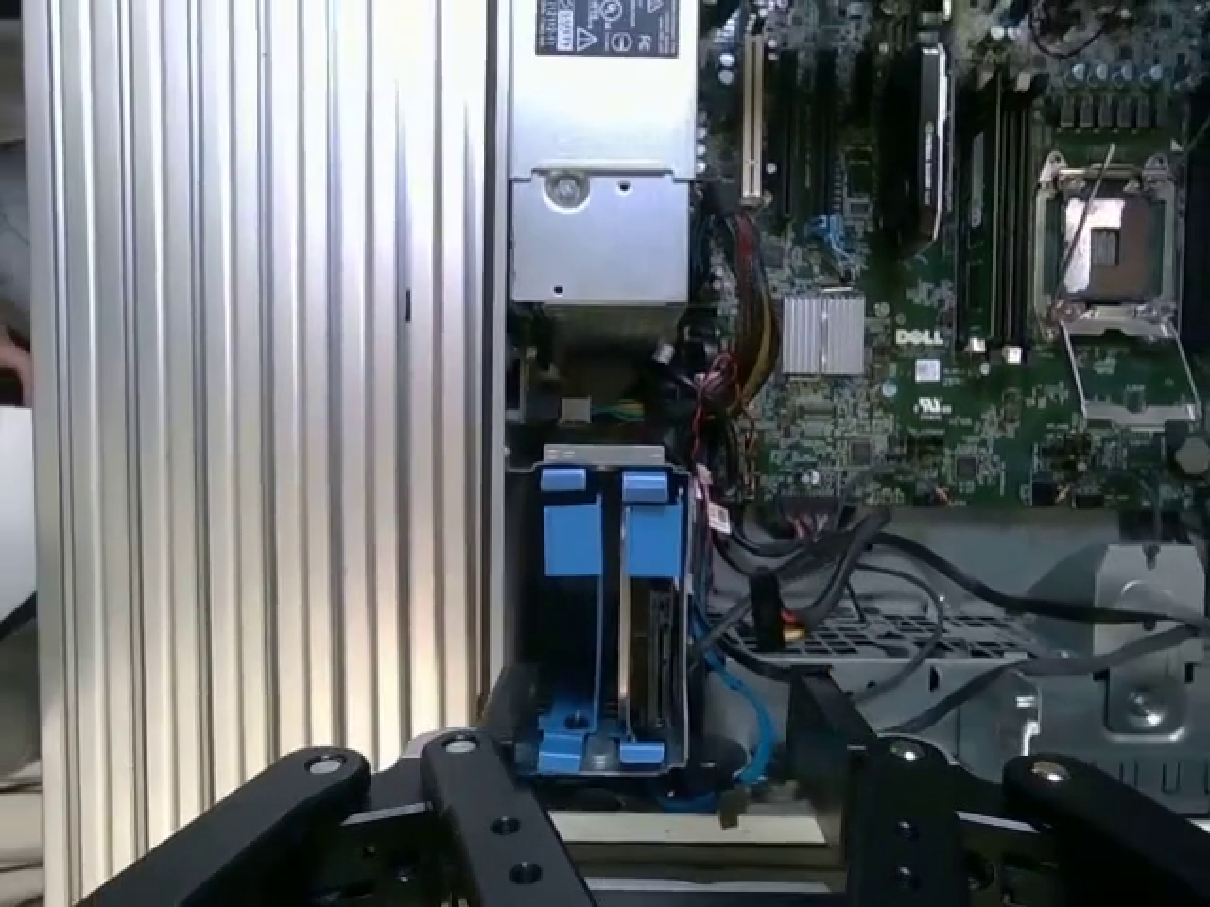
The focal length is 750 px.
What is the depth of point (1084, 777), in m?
0.103
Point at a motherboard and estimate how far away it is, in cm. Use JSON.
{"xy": [972, 178], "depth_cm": 39.0}
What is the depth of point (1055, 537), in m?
0.424
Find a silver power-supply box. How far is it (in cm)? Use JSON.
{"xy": [602, 118], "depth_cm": 25.9}
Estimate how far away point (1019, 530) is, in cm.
42.4
